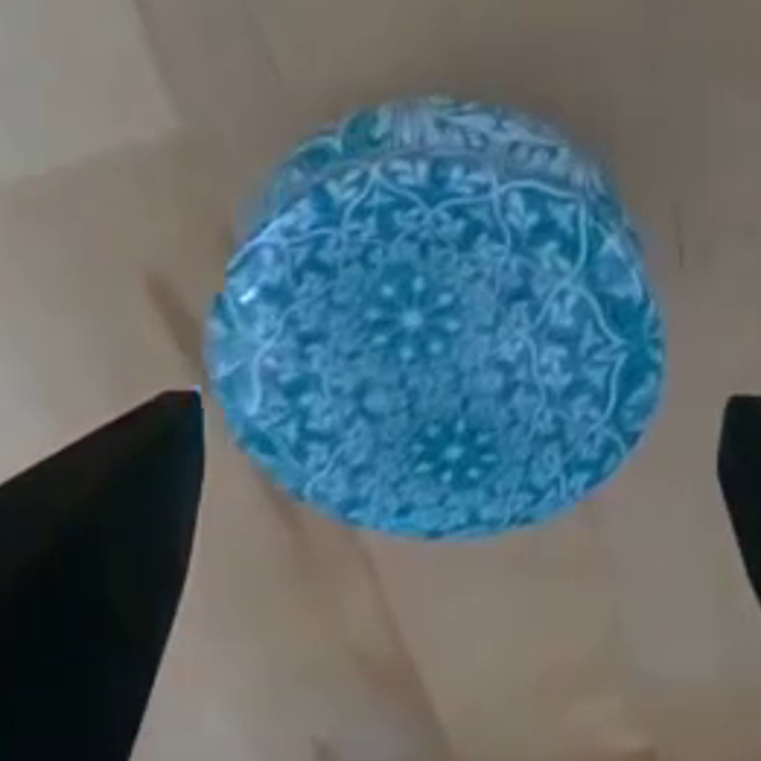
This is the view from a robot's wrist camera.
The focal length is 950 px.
How wide does the hand have to open to take the blue tin? Report lengths in m. Reply in plain English.
Probably around 0.055m.
How far into the scene is the blue tin, counting from the camera? Report lengths in m. Reply in plain English.
0.114m.
